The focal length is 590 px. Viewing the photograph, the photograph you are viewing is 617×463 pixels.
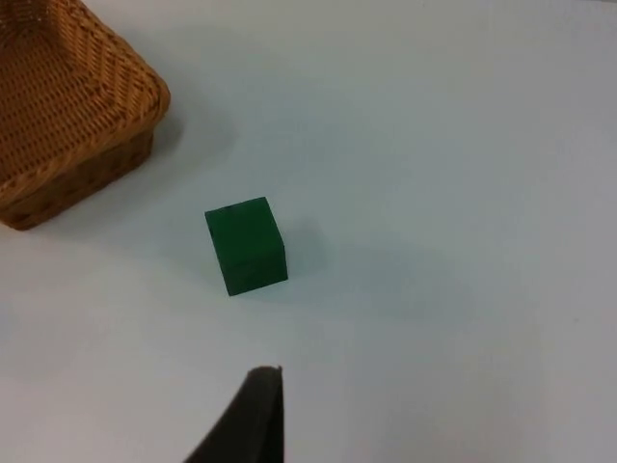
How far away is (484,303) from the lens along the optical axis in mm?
448

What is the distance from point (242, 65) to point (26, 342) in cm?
34.2

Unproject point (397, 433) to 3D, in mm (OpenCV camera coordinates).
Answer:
(60, 124, 394)

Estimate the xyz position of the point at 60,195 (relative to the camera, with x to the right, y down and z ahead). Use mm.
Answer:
(-202, -43, 485)

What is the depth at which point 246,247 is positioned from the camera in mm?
421

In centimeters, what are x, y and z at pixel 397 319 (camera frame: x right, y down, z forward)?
(6.8, 5.4, 44.2)

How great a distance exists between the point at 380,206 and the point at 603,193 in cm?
19.1

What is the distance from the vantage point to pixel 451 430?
1.295 ft

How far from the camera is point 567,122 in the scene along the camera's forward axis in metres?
0.554

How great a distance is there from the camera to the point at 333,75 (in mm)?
599

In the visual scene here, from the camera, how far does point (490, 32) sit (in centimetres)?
63.2

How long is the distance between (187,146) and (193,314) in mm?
179

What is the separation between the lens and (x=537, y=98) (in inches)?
22.56

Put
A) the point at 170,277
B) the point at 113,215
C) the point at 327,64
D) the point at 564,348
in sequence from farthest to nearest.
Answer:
the point at 327,64, the point at 113,215, the point at 170,277, the point at 564,348

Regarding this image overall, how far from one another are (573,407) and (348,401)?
0.152m

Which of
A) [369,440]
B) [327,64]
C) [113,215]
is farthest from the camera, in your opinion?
[327,64]

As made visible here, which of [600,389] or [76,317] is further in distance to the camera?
[76,317]

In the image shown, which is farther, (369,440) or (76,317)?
(76,317)

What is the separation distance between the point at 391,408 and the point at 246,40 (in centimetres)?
42.3

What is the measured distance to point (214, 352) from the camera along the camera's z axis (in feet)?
1.410

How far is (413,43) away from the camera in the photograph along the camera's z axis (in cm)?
62.4

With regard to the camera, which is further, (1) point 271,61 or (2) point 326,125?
(1) point 271,61

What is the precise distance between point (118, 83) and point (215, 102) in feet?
0.299
